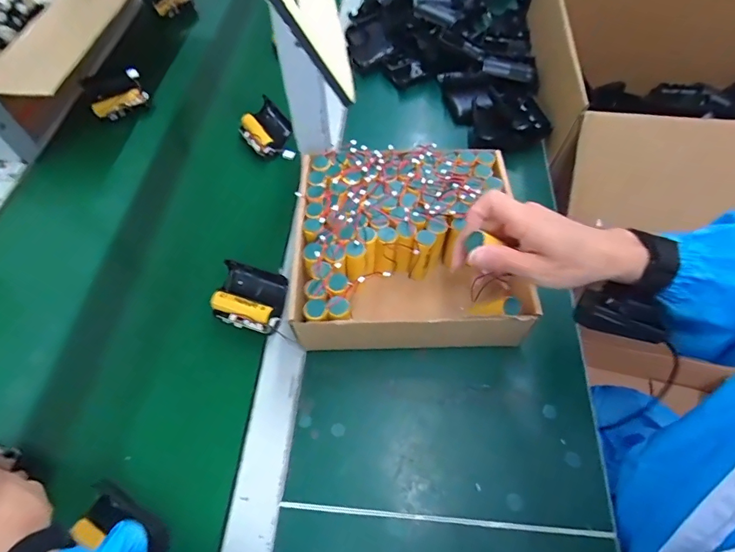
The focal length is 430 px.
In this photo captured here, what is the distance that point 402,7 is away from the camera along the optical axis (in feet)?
2.558

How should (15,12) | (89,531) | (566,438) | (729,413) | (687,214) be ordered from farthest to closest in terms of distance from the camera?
(15,12), (687,214), (566,438), (89,531), (729,413)

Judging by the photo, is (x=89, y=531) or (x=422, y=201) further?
(x=422, y=201)

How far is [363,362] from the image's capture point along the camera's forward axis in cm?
45.9

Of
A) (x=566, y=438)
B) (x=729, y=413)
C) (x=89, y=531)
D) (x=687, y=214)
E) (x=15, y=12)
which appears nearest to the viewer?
(x=729, y=413)

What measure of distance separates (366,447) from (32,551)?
257 mm

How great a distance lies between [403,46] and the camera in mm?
742

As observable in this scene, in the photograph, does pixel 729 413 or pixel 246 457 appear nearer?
pixel 729 413

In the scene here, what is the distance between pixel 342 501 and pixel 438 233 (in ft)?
0.908

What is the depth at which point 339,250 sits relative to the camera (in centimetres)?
44.7

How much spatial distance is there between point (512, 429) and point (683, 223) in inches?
17.46

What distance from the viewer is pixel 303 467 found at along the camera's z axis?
0.409 m

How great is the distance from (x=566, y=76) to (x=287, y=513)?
79.7cm

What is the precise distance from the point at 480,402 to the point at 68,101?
0.717m

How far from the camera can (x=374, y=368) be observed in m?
0.455

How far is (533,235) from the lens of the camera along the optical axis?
1.118 feet

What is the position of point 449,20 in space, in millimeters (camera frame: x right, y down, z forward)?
(136, -420, 714)

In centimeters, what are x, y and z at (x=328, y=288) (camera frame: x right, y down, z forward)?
(-3.8, 1.2, 42.4)

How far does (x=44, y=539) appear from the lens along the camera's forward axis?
0.942 ft

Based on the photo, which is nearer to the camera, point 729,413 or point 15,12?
point 729,413

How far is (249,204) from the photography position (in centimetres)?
64.7

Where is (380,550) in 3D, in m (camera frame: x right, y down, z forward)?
(0.011, 0.238, 0.377)

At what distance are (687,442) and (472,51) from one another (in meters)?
0.627
